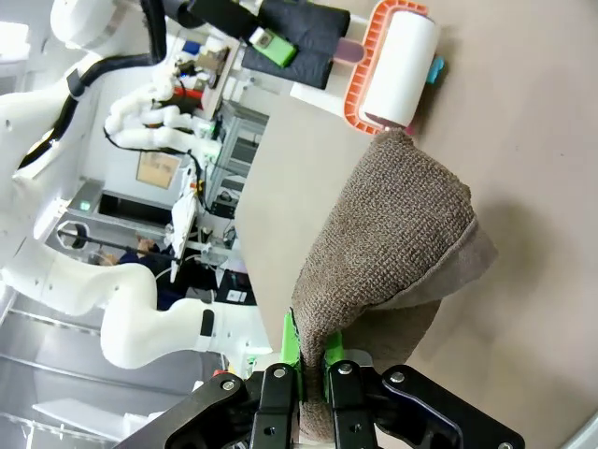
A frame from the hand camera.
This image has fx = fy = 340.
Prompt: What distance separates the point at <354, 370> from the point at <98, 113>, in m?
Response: The estimated distance from the point at <98, 113> to the point at <354, 370> is 5.277 m.

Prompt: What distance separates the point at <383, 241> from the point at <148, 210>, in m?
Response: The estimated distance from the point at <148, 210> to the point at <383, 241> is 5.459 m.

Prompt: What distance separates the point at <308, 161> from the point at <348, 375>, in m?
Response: The estimated distance from the point at <348, 375> to the point at <308, 161> is 0.429 m.

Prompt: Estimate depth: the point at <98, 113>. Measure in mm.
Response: The camera sees the point at <98, 113> at a depth of 4148 mm.

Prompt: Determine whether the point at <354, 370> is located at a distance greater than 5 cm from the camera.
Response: Yep.

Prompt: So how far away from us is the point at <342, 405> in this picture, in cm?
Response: Measured from the camera, the point at <342, 405> is 8.5 cm away.

